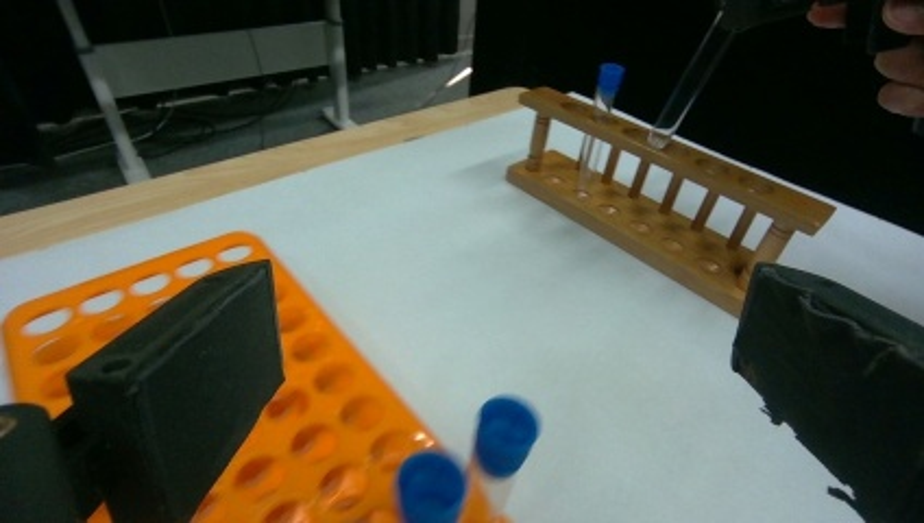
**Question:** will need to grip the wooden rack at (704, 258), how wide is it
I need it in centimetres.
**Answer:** 8.9 cm.

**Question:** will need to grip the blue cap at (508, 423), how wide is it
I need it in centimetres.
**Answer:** 1.6 cm.

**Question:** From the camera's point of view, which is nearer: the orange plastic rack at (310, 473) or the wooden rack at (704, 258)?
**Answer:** The orange plastic rack.

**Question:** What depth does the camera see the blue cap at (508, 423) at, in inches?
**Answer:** 4.8 in.

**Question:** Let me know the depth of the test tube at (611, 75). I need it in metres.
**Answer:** 0.341 m.

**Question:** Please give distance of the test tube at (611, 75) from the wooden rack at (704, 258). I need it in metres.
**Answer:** 0.155 m.

